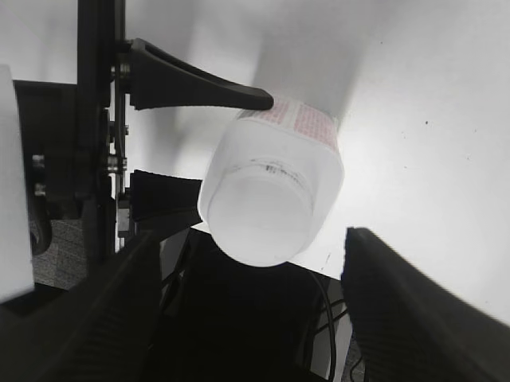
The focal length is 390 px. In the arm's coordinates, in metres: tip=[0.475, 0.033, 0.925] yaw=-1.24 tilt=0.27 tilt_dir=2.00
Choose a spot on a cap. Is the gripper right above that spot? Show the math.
Cap: pixel (267, 216)
Where the gripper would land: (269, 219)
Offset right in the image ~ -0.001 m
Offset up in the image ~ 0.000 m
Image right, in the arm's axes = (cos(yaw), sin(yaw)) = (cos(-1.24), sin(-1.24)) = (0.325, -0.946)
Image up, in the arm's axes = (-sin(yaw), cos(yaw)) = (0.946, 0.325)
Move = offset right * image right + offset up * image up = -0.001 * (0.325, -0.946) + 0.000 * (0.946, 0.325) = (0.000, 0.001) m
Goal = tip + move = (0.475, 0.033) + (0.000, 0.001) = (0.475, 0.034) m
Distance to move = sqrt(0.000**2 + 0.001**2) = 0.001 m
Lined up (within 0.02 m)? 0.001 < 0.02, so yes
